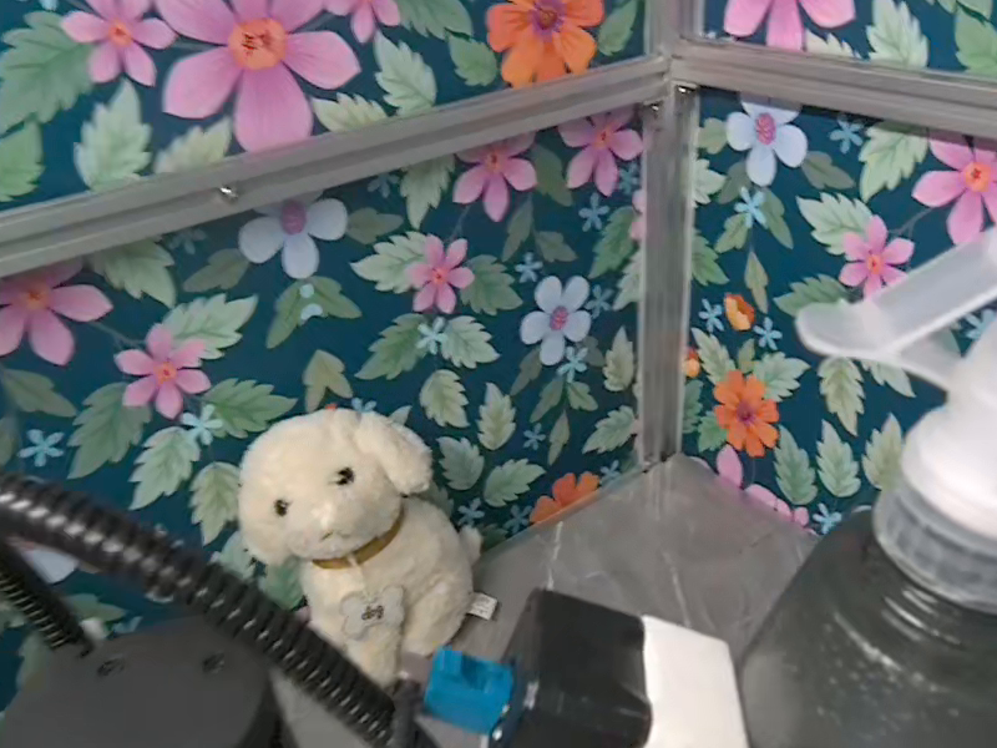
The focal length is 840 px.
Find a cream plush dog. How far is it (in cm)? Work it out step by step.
Position in the image: (338, 473)
Opposite edges: (278, 424), (451, 635)
Size in pixels = sqrt((451 - 278)^2 + (635 - 424)^2) = 273 px
Real size: about 22.6 cm
Distance from the camera = focal length * real size / size in pixels = 840 * 22.6 / 273 = 69.5 cm
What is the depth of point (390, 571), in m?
0.69
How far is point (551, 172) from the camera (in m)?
0.76
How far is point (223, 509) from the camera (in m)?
0.71
